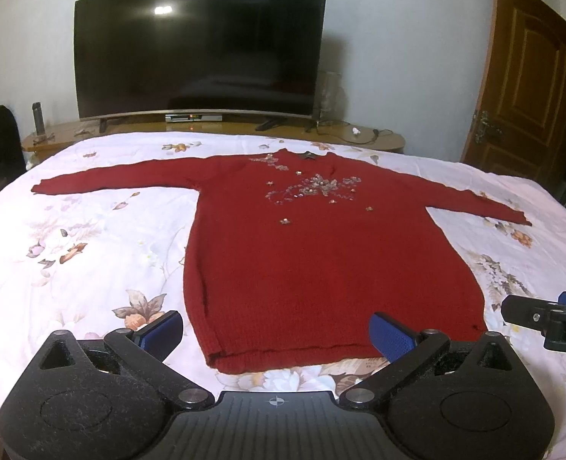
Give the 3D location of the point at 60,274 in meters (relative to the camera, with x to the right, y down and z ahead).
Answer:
(-0.296, 0.054, 0.289)

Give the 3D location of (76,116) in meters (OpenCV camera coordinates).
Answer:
(-1.272, -0.730, 1.312)

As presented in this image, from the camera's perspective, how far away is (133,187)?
1.588 feet

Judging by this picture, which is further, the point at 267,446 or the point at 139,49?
the point at 139,49

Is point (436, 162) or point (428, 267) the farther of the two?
point (436, 162)

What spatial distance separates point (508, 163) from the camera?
4.273ft

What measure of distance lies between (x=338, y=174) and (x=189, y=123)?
2.806 feet

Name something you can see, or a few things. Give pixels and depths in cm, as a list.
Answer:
- large dark television (201, 51): 98.3 cm
- red sweater (326, 260): 36.4 cm
- bed (87, 249): 33.3 cm

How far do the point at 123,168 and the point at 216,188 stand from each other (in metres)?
0.24

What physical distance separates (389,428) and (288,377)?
0.21 metres

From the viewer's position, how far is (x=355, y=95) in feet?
4.34

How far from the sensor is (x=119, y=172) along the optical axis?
0.53 metres

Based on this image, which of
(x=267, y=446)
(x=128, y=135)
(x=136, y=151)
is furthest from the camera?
(x=128, y=135)

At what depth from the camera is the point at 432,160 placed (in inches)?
32.31

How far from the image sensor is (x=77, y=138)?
104.2cm

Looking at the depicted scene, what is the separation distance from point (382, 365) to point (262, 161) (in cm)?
49.5

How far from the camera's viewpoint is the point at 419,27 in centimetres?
106.4

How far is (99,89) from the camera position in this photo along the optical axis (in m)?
1.03
